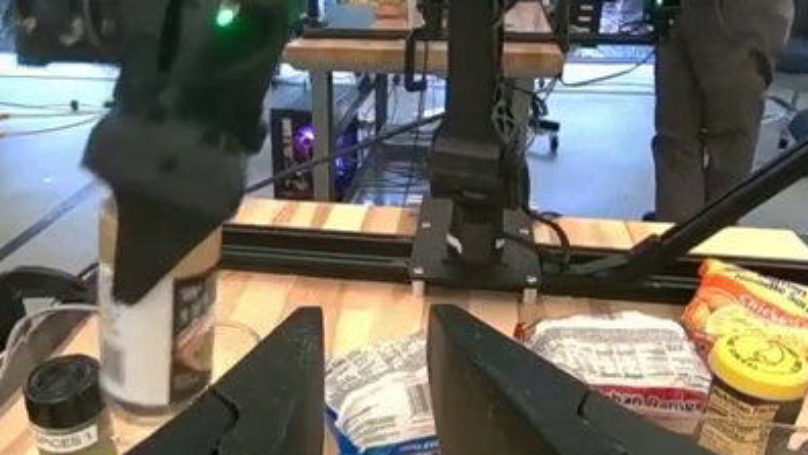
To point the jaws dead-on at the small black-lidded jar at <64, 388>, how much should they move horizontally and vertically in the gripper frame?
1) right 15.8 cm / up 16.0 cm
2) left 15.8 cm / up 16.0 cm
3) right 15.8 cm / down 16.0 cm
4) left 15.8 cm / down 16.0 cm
4) left 15.8 cm / down 16.0 cm
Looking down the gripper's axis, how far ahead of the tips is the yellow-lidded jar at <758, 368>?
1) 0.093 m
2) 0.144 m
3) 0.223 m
3) 0.223 m
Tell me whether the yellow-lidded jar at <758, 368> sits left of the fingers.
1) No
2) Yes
1) No
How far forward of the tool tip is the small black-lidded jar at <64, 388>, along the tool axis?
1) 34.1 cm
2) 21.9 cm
2) 21.9 cm
